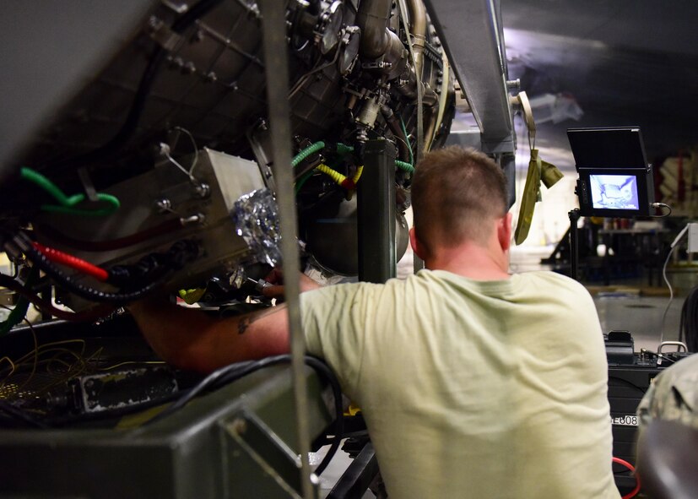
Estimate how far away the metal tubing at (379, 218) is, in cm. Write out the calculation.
Edges: (377, 138), (377, 282)
Real size: about 33.9 cm
Apparent size = 282 - 138 = 144 px
Focal length: about 570 px
Distance = focal length * real size / apparent size = 570 * 33.9 / 144 = 134.2 cm
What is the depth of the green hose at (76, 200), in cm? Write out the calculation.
Edges: (20, 174), (119, 207)
Real size: about 15.3 cm
Apparent size = sqrt((119 - 20)^2 + (207 - 174)^2) = 104 px
Distance = focal length * real size / apparent size = 570 * 15.3 / 104 = 83.9 cm
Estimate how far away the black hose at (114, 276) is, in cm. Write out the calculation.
Edges: (12, 243), (198, 251)
Real size: about 26.7 cm
Apparent size = sqrt((198 - 12)^2 + (251 - 243)^2) = 186 px
Distance = focal length * real size / apparent size = 570 * 26.7 / 186 = 81.8 cm
